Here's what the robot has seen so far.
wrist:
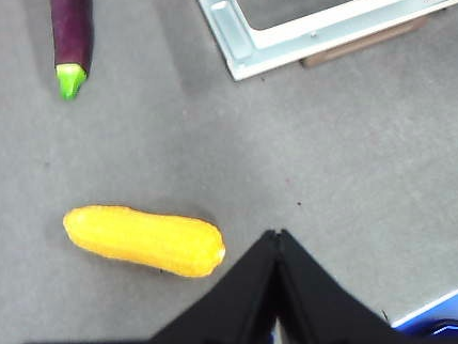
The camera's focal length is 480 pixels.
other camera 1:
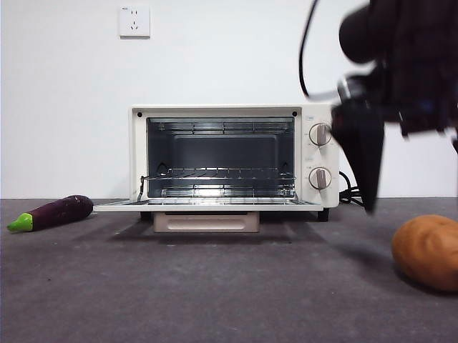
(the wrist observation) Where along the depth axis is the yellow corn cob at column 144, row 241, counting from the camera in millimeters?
approximately 393 mm

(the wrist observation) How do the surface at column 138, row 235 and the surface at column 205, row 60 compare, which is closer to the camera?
the surface at column 138, row 235

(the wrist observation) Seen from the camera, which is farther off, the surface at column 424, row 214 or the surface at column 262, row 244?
the surface at column 424, row 214

